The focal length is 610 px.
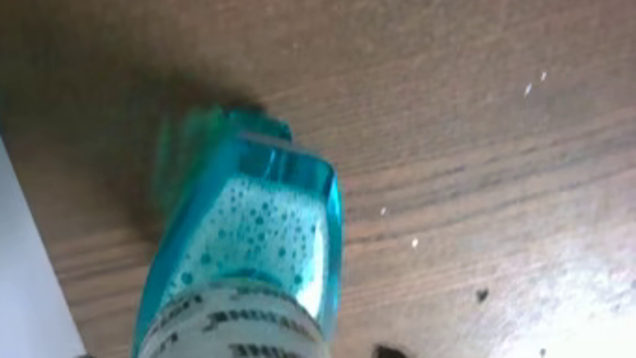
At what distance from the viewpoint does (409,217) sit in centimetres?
25.6

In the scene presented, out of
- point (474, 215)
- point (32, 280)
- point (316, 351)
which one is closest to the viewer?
point (316, 351)

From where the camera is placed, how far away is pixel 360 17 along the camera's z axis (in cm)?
24.1

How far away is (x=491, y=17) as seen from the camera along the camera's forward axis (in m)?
0.25

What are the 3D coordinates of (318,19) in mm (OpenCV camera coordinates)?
(-1, -62, 239)

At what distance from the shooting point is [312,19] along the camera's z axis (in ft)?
0.78

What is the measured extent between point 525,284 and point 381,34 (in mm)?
119

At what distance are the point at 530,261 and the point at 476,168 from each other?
46 mm

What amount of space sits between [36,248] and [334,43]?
0.14m

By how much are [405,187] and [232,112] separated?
0.250 ft

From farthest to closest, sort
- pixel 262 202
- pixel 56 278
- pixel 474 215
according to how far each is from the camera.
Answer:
pixel 474 215 → pixel 56 278 → pixel 262 202

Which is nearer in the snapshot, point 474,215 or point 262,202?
point 262,202

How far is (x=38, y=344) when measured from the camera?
0.20 meters

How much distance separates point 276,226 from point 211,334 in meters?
0.03

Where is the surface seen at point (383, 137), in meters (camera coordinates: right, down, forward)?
(0.025, -0.017, 0.249)

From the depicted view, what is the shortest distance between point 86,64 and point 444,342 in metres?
0.19

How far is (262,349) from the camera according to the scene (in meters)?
0.08

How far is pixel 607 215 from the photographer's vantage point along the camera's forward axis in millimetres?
267

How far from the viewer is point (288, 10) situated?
0.776ft

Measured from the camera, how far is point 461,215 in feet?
0.85

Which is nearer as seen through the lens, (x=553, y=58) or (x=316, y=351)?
(x=316, y=351)

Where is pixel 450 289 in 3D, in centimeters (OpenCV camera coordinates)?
(5.3, 4.6, 26.4)
